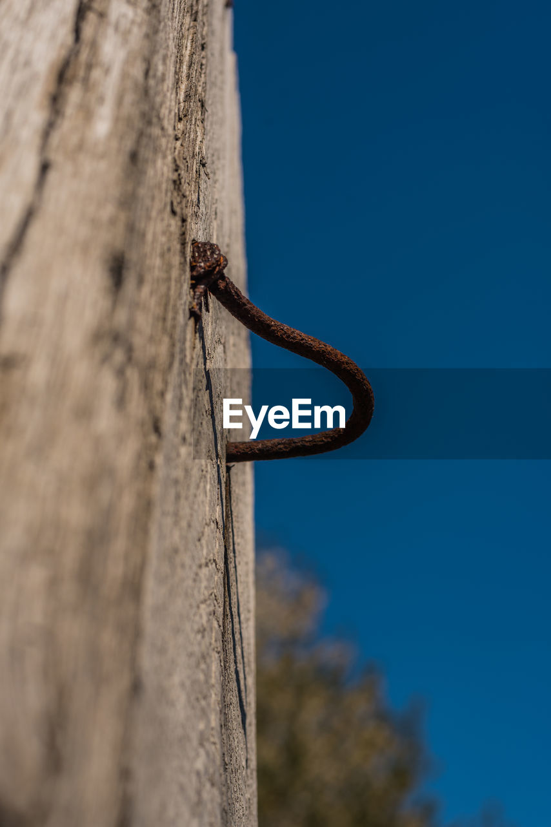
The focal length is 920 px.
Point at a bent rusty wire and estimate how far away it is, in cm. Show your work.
Location: (291, 342)
Opposite edges: (193, 241), (340, 446)
Apparent size = √((340 - 193)² + (446 - 241)²) = 252 px
Actual size ≈ 6.0 cm
Distance = focal length × actual size / apparent size = 920 × 6.0 / 252 = 21.9 cm
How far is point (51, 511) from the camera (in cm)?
12.7
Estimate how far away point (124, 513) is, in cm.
13.2
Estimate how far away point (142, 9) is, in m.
0.160
